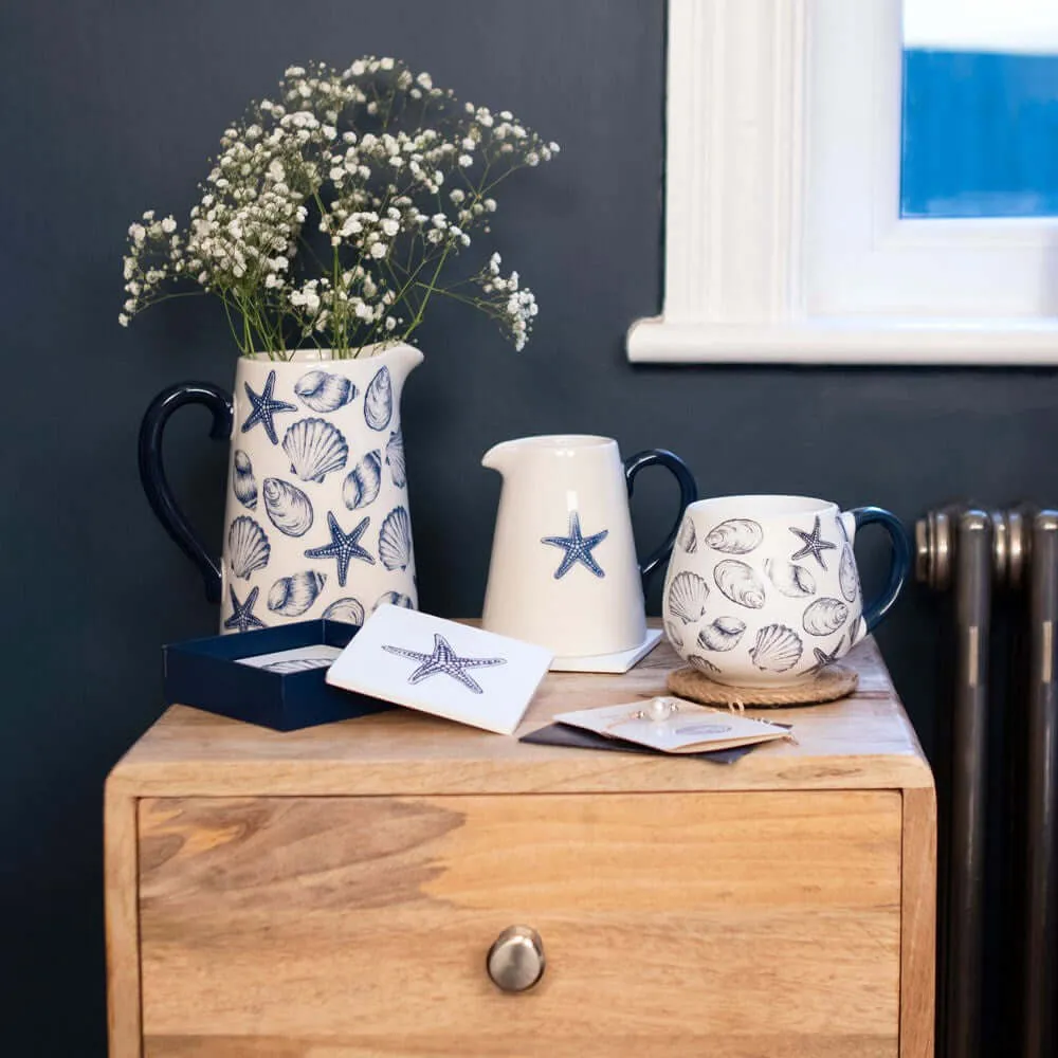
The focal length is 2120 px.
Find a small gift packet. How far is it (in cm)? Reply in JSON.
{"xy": [675, 725], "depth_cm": 105.3}
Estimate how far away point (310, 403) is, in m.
1.159
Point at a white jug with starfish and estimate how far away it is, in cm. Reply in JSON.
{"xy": [301, 487], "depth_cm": 116.0}
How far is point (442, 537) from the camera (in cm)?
137.8
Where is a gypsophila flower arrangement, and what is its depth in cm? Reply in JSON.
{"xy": [360, 210], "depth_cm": 130.8}
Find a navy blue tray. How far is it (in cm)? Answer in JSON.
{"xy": [262, 688], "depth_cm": 106.9}
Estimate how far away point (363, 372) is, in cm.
117.1
